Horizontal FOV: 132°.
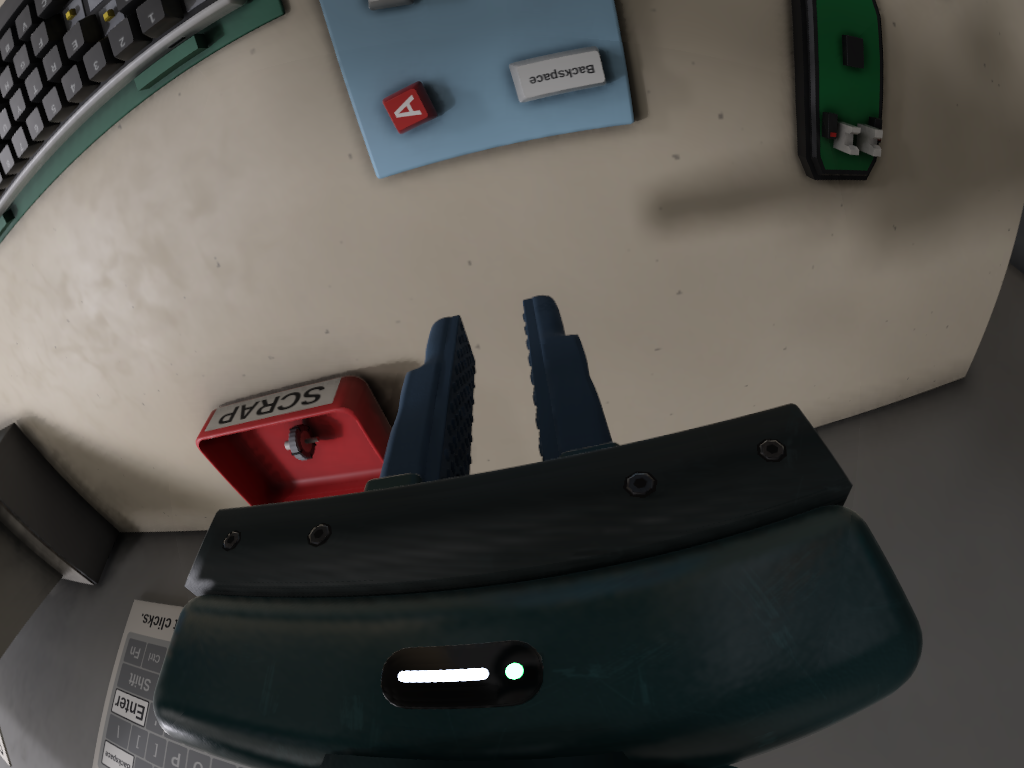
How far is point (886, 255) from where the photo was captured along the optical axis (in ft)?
0.69

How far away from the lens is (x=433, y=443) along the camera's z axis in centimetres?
9.7

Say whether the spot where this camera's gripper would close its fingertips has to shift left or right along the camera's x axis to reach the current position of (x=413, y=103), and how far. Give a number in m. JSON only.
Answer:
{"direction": "left", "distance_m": 0.033}

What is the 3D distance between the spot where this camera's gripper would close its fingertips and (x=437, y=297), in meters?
0.08

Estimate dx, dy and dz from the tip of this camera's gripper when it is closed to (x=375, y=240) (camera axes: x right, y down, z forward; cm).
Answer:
(-6.1, -5.1, 4.9)

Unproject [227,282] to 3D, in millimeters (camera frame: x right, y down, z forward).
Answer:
(-156, -56, 205)

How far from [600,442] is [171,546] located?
19.90 inches

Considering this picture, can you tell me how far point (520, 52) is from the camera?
0.14 metres

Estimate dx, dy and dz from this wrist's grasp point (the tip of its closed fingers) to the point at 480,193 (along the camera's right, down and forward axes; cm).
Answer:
(-1.0, -6.9, 3.8)

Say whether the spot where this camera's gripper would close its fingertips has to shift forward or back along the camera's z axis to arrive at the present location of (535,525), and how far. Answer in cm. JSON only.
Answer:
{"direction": "back", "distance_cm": 9.4}

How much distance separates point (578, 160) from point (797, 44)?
128mm

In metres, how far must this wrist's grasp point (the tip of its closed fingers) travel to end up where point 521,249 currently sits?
0.07

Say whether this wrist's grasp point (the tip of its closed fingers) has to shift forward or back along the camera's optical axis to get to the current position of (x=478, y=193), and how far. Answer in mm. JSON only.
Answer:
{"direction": "forward", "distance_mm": 38}

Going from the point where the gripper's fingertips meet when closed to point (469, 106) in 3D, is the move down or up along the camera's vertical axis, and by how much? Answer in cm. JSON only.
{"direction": "up", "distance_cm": 9.5}

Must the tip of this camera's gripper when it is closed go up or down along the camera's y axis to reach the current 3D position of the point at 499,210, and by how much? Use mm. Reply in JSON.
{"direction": "up", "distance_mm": 62}

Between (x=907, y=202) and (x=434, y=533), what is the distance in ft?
1.05

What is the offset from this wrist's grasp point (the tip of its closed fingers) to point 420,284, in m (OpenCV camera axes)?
(-0.041, -0.032, 0.066)

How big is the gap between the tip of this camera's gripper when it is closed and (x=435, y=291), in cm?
8.2

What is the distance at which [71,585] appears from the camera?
329mm

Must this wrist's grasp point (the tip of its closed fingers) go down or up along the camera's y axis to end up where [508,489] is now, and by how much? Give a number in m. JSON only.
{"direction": "down", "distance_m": 0.034}
